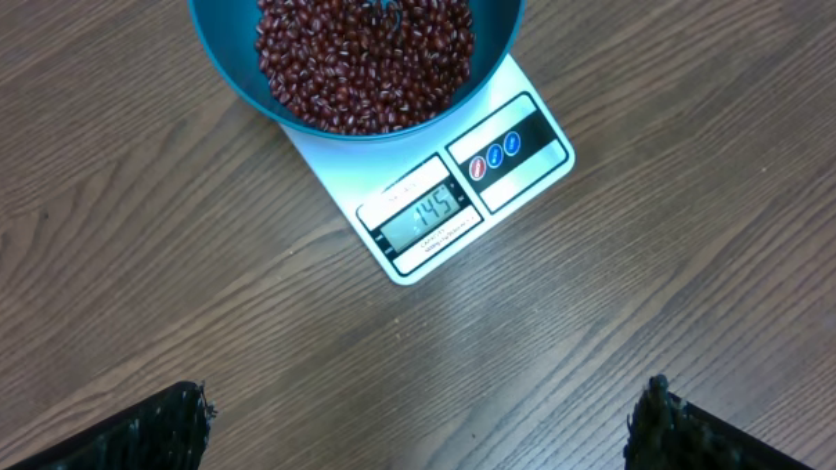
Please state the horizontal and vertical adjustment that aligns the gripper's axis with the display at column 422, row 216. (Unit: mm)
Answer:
Go 3 mm left and 40 mm down.
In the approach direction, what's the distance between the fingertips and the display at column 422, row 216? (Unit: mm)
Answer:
Around 211 mm forward.
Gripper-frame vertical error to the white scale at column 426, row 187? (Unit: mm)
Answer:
You'd move 22 mm down.
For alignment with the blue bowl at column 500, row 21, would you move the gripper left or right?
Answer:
Hmm, right.
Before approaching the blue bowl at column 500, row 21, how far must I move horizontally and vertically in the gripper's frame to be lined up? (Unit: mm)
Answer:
Move 42 mm right and 77 mm up.
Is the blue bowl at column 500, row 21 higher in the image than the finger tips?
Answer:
Yes.
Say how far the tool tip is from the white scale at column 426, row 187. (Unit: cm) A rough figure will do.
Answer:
I estimate 22 cm.
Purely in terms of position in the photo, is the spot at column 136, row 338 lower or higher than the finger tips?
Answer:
The spot at column 136, row 338 is higher in the photo.
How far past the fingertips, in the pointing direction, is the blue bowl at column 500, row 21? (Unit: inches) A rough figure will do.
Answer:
8 in along the approach axis.
